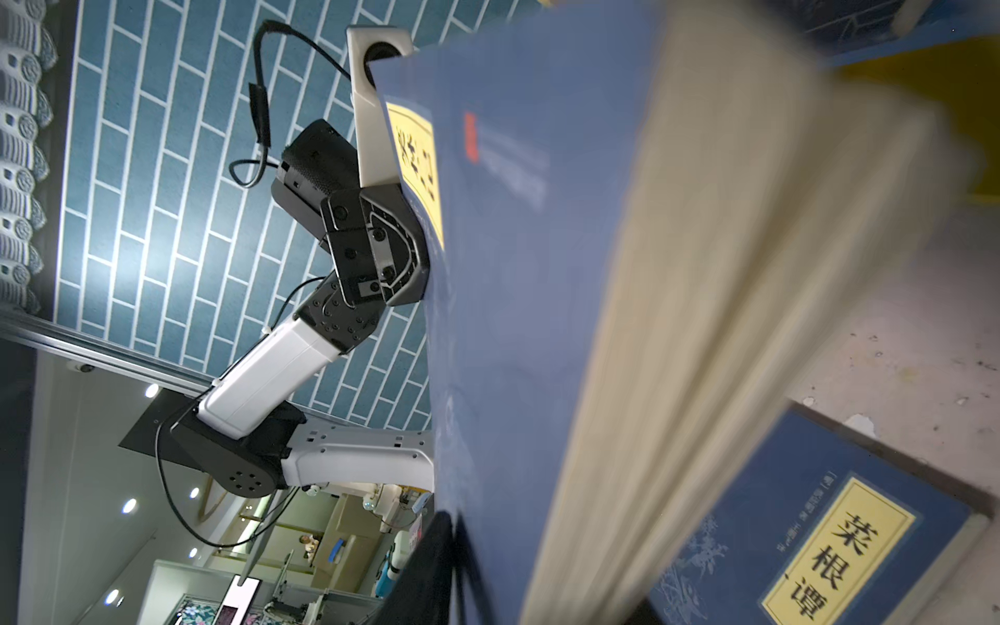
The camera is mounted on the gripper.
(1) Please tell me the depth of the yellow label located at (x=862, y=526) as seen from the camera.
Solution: 18.9 cm.
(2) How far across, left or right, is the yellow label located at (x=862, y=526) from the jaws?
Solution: Right by 19.4 cm.
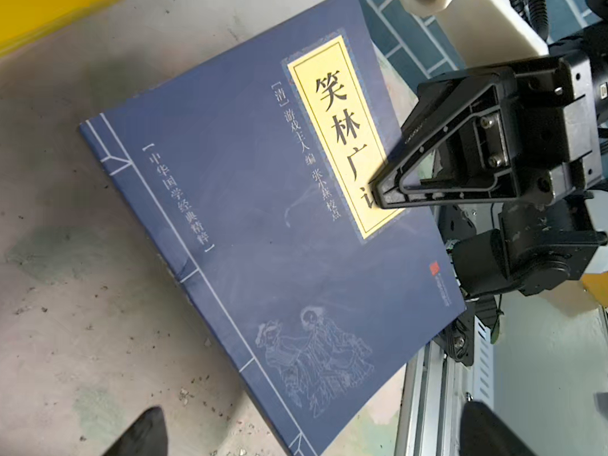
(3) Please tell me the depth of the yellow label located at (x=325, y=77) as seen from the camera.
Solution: 18.0 cm.
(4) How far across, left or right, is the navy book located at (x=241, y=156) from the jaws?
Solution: Left by 2.9 cm.
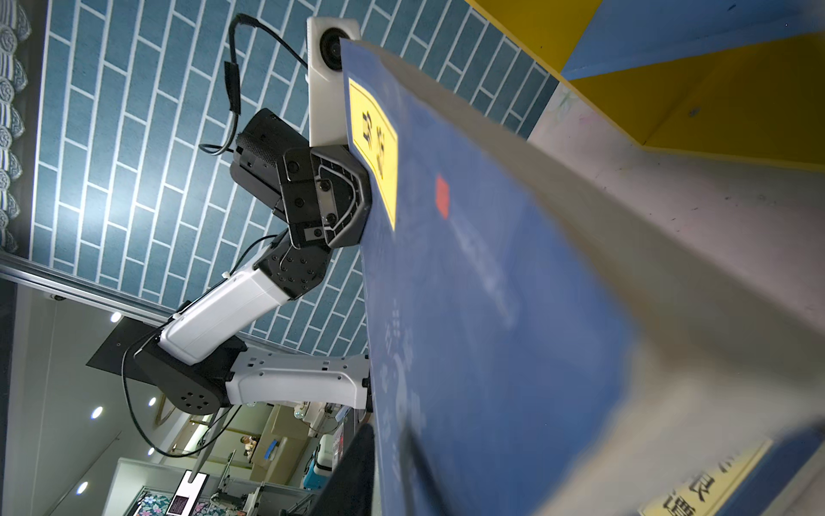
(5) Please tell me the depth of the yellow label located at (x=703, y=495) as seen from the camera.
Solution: 18.4 cm.
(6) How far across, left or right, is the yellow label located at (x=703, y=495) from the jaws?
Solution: Right by 18.3 cm.
